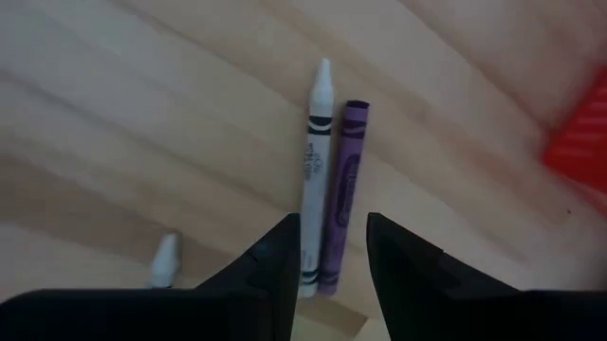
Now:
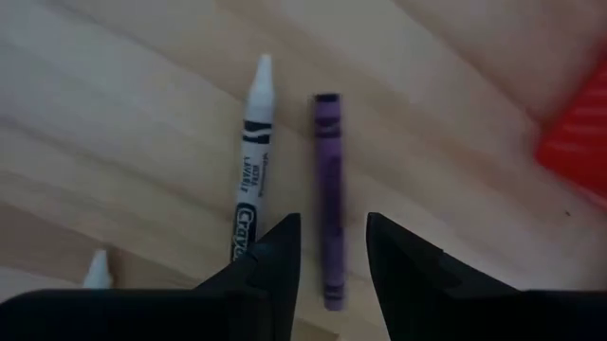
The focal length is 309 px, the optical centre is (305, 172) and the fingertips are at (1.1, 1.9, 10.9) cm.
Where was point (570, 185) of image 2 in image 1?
[575, 186]
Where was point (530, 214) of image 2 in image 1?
[536, 211]
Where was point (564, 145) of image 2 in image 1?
[568, 149]
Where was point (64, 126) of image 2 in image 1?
[139, 122]
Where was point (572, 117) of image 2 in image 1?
[576, 126]
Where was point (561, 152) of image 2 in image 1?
[567, 155]
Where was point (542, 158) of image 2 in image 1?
[549, 161]
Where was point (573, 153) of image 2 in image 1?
[575, 157]
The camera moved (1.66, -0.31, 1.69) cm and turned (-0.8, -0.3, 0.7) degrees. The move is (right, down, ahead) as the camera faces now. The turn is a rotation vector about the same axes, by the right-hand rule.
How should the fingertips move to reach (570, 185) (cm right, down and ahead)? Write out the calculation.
Same point in image 1: (575, 186)
Lens distortion: small
Corrected for the turn = (575, 186) rotated by (0.8, 0.3, -0.7) degrees = (578, 178)
Parallax in x = 578 - 570 = 8 px, too small to triangulate
Depth ~ 12.4 cm
Right of the camera ~ 10.8 cm
Down from the camera ~ 0.5 cm
Offset = (right, down, depth) - fingertips = (10.8, 0.5, 12.4) - (1.1, 1.9, 10.9) = (9.7, -1.4, 1.5) cm
Between the fingers? no
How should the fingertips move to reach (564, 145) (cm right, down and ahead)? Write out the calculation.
Same point in image 1: (568, 149)
Lens distortion: small
Corrected for the turn = (568, 149) rotated by (0.8, 0.3, -0.7) degrees = (571, 141)
Parallax in x = 571 - 564 = 7 px, too small to triangulate
Depth ~ 11.0 cm
Right of the camera = (x - centre x) * depth / focal length = (564 - 305) * 11.0 / 309 = 9.2 cm
Down from the camera = (y - centre y) * depth / focal length = (145 - 172) * 11.0 / 309 = -1.0 cm
Offset = (right, down, depth) - fingertips = (9.2, -1.0, 11.0) - (1.1, 1.9, 10.9) = (8.1, -2.9, 0.1) cm
Between the fingers? no
